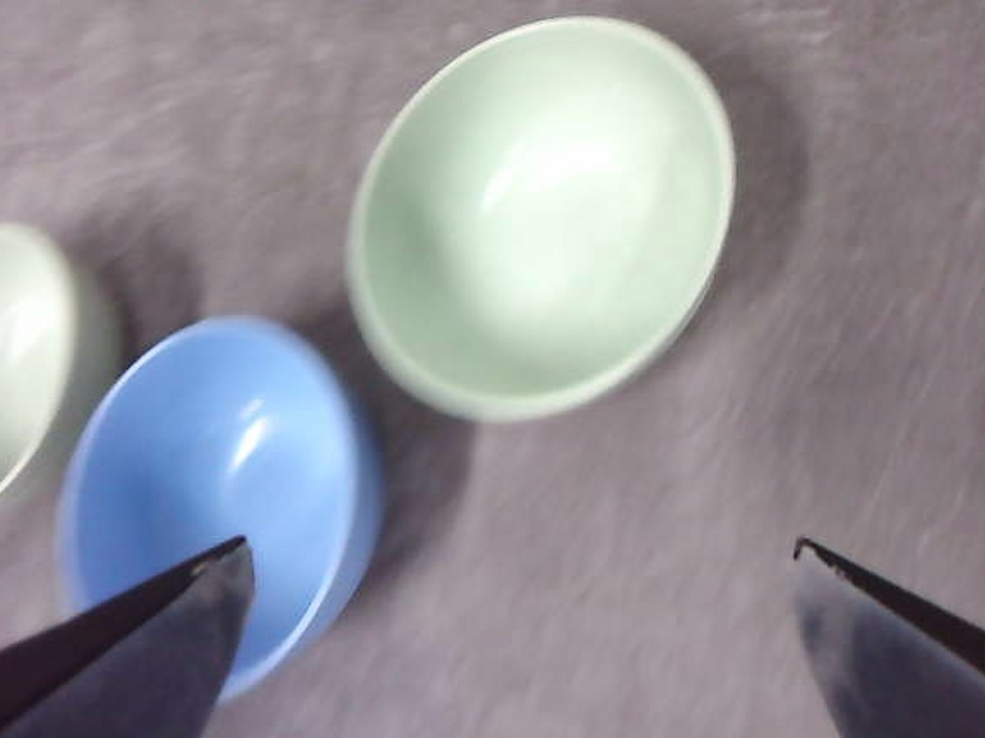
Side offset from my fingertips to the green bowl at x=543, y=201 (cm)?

right by 0.8 centimeters

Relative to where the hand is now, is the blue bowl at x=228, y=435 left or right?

left

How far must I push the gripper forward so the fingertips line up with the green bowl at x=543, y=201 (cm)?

21.2 centimeters

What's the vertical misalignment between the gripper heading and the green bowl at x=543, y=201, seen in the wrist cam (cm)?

up by 3.7 centimeters

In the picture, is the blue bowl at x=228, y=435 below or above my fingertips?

above

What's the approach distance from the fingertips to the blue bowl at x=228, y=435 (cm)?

20.4 centimeters

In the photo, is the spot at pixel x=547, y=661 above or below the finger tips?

below

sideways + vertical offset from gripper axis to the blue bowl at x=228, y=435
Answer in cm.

left by 13.3 centimeters; down by 6.5 centimeters

